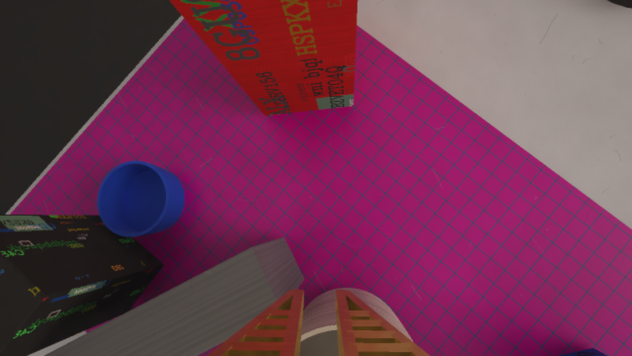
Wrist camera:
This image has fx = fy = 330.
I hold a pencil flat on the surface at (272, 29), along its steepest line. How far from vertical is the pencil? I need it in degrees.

about 0°

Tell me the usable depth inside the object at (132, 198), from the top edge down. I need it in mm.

about 19 mm

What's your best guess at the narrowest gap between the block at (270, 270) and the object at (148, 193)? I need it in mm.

about 38 mm

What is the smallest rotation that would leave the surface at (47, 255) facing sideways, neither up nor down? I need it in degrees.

about 0°

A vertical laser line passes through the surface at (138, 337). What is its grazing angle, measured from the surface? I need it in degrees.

about 90°

